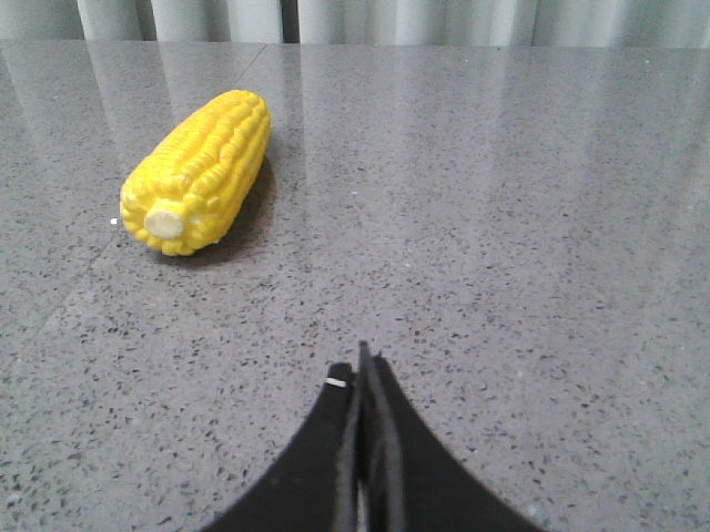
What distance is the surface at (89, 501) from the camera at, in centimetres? 15.6 centimetres or so.
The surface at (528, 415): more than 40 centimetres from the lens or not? No.
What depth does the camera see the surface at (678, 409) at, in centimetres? It's roughly 18.5 centimetres from the lens.
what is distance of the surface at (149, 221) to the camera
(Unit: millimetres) About 236 millimetres.
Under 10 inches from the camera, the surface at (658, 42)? No.
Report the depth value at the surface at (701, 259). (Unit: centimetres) It's roughly 26.2 centimetres from the lens.
